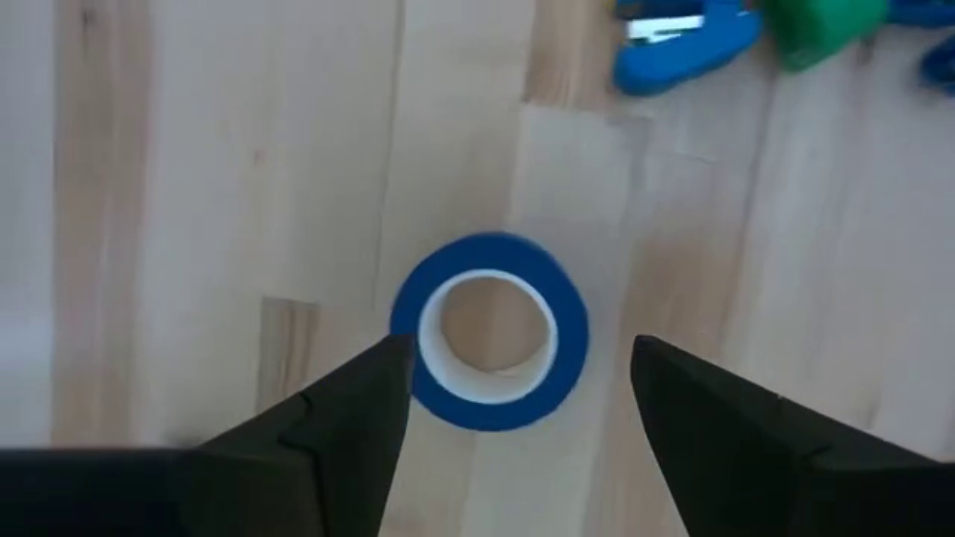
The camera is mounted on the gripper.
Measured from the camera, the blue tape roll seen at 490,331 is 17 centimeters away.
